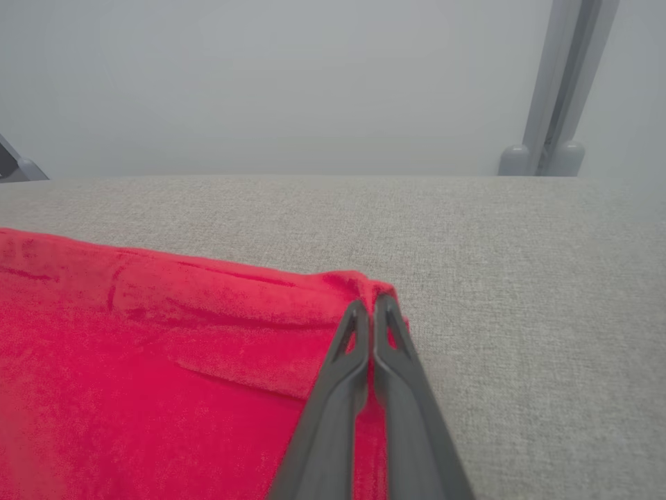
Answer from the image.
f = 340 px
Q1. Is the point at (556, 473) out past 6 cm from the camera?
A1. yep

Q2. So how far away from us is the point at (655, 105) in this picture (centimetres)?
A2. 39.1

Q3. Which is the more faraway one, the point at (150, 133) or the point at (411, 180)?
A3. point at (150, 133)

Q4. Is it the point at (244, 310) or the point at (416, 144) that's farther from the camera?
A4. point at (416, 144)

Q5. does the point at (89, 204) sit further than 10 cm away from the lens
A5. yep

